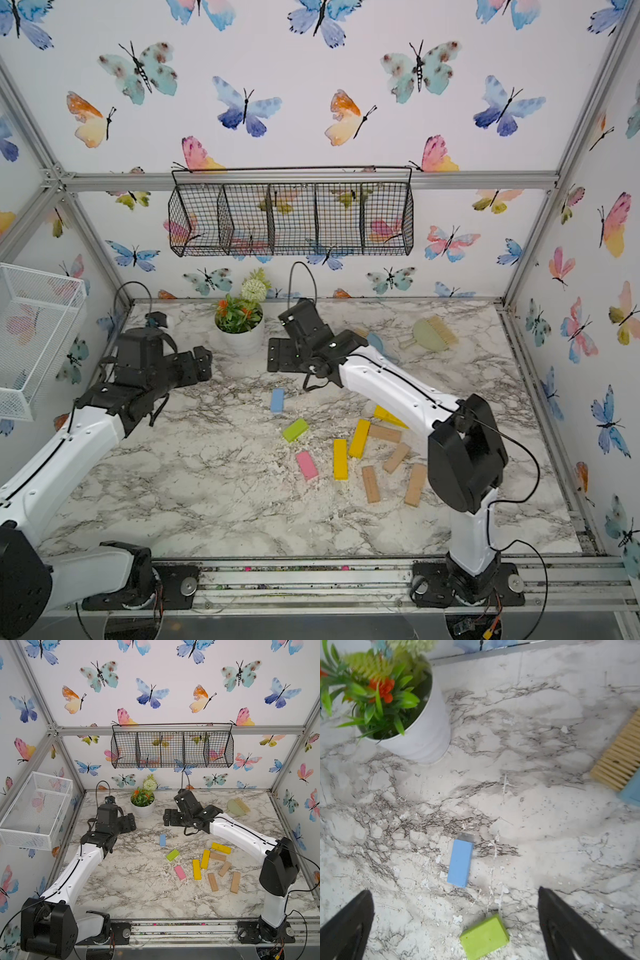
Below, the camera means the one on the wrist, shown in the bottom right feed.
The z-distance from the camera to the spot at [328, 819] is 13.4in.
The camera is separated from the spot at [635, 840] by 9.9in.
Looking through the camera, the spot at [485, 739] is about 12.3in away.
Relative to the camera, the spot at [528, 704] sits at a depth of 12.3in.
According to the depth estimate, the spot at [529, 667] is 12.9in from the camera.
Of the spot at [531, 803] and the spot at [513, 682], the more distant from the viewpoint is the spot at [513, 682].
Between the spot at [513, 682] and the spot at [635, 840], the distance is 11.1in.
